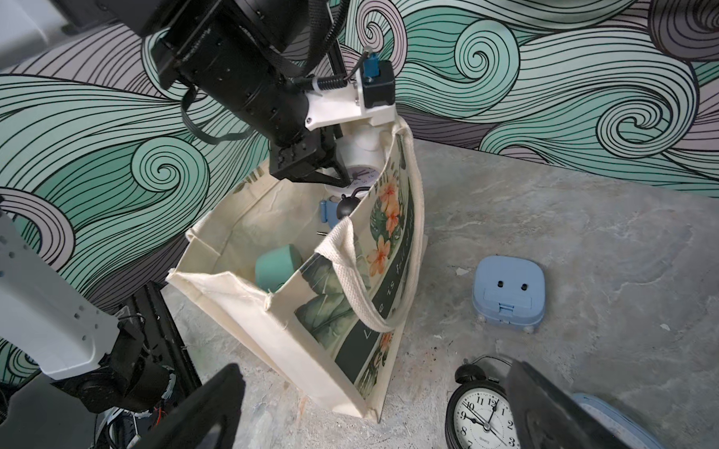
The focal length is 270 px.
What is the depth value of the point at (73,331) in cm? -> 32.6 centimetres or so.
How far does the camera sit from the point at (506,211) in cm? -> Looks like 50.7 centimetres.
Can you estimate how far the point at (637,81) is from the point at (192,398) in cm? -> About 64.2 centimetres.
